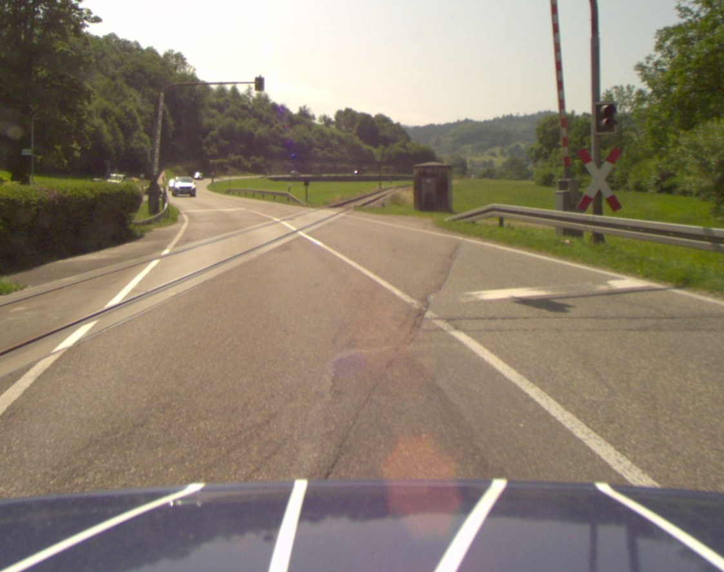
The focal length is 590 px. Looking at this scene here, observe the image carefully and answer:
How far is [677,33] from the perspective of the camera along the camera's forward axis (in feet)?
101

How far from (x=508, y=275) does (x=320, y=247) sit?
4.76 metres

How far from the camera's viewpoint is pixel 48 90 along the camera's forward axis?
5270cm

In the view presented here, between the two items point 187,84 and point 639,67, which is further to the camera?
point 639,67

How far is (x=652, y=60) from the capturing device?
33.5 metres

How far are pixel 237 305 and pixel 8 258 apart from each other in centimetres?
554

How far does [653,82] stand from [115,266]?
31.2 metres

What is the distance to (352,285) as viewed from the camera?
8.69 metres

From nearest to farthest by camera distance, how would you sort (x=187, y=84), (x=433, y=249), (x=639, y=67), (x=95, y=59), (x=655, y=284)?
1. (x=655, y=284)
2. (x=433, y=249)
3. (x=187, y=84)
4. (x=639, y=67)
5. (x=95, y=59)

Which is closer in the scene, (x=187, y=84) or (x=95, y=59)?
(x=187, y=84)

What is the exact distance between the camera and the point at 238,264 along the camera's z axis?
11.3 meters

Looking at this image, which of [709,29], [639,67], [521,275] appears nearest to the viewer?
[521,275]

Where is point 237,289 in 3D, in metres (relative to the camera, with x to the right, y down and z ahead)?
(-1.94, 0.03, 8.80)

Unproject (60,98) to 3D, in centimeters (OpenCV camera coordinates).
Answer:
(-3129, -1906, 5514)

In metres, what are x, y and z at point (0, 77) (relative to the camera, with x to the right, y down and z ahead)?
(-33.98, -19.14, 49.04)

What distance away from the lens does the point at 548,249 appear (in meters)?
11.4

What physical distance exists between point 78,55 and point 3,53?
899cm

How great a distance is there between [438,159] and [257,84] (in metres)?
9.99

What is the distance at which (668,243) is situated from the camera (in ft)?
29.8

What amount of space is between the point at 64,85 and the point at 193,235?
48454 millimetres

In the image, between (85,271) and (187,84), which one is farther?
(187,84)

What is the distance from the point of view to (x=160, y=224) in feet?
63.2

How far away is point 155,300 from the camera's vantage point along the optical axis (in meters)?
7.98
